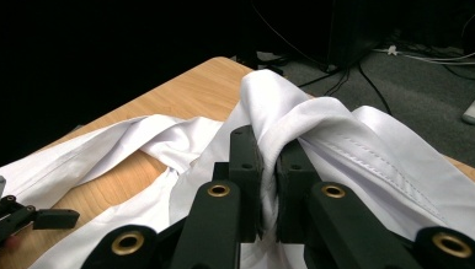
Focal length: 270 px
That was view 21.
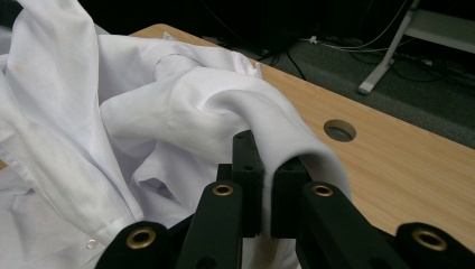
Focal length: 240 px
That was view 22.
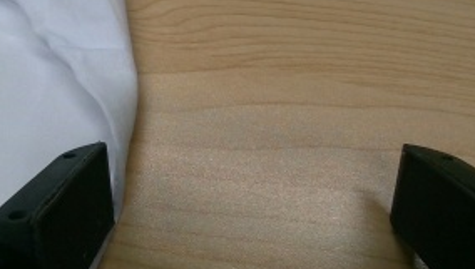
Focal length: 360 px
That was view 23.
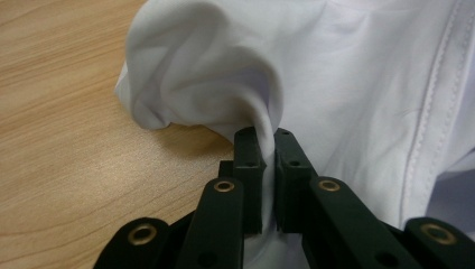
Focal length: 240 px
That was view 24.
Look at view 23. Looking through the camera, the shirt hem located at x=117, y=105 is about 0.108 m away.
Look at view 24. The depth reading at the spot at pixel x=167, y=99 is 0.092 m.
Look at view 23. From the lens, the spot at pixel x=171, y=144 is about 0.113 m away.
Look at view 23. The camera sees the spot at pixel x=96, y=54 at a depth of 0.114 m.
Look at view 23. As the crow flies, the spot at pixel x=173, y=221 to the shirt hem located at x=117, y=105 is 0.038 m.
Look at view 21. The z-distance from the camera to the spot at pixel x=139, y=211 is 0.304 m.
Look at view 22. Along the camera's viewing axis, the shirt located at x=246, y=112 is 0.108 m out.
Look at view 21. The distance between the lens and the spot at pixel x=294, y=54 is 1.564 m.
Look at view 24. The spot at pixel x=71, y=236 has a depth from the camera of 0.102 m.
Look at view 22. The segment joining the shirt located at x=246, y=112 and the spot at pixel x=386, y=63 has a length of 1.803 m.
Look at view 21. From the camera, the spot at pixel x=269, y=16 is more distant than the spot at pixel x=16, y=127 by 0.558 m.
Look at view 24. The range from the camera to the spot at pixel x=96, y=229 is 0.103 m.
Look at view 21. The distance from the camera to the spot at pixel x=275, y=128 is 0.096 m.
